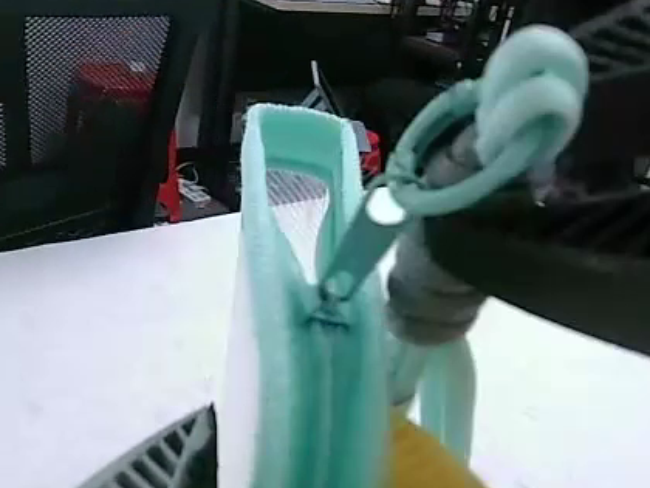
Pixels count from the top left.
Q: Looking at this photo, what's the depth of the surface at 34,285 (mm)? A rough figure will do.
A: 494 mm.
Q: Figure out whether the surface at 253,54 or the surface at 593,254 is nearer the camera.
A: The surface at 593,254.
Q: How far is the surface at 84,460 to the surface at 593,254 (mm)? A rough figure will do.
A: 331 mm.
Q: From where this photo was taken, how far away is the surface at 84,460 (mm)? A rough figure will do.
A: 355 mm.
Q: How much distance separates the camera from the surface at 163,279 (mm)? A rough figure will do.
A: 521 mm.
Q: Do you think the surface at 171,72 or the surface at 8,477 is closer to the camera?
A: The surface at 8,477.
